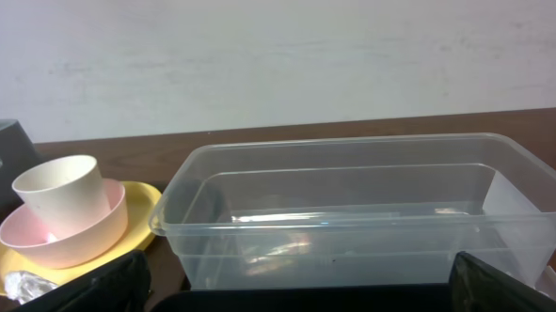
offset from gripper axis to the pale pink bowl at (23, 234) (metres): 0.279 left, 0.120 down
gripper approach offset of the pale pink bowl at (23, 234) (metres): 0.178
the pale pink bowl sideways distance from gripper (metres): 0.279 left
